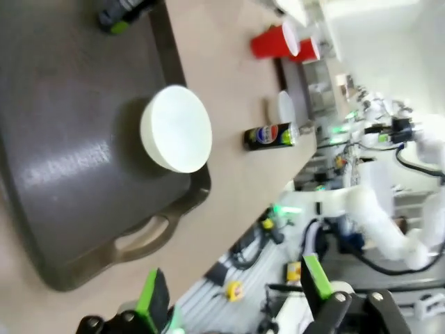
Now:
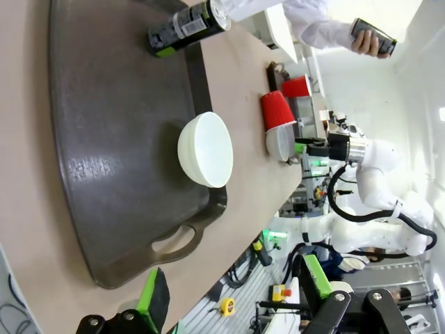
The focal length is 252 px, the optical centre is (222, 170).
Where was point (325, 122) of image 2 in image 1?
[342, 87]
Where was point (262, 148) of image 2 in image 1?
[262, 120]
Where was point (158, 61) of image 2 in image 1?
[113, 39]
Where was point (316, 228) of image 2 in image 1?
[332, 203]
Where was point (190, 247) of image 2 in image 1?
[158, 242]
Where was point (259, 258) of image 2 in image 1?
[270, 236]
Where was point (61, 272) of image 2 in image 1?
[17, 275]
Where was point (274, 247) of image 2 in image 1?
[287, 223]
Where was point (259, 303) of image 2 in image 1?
[269, 286]
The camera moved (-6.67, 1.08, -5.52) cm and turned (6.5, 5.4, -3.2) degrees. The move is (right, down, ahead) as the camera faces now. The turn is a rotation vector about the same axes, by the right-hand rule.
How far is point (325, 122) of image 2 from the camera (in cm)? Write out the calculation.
Match in image 1: (342, 87)
Lens distortion: too large to triangulate
Depth by eye ≈ 278.5 cm
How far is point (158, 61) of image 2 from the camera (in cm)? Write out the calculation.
Match in image 1: (113, 39)
Lens distortion: too large to triangulate
Depth by eye ≈ 34.8 cm
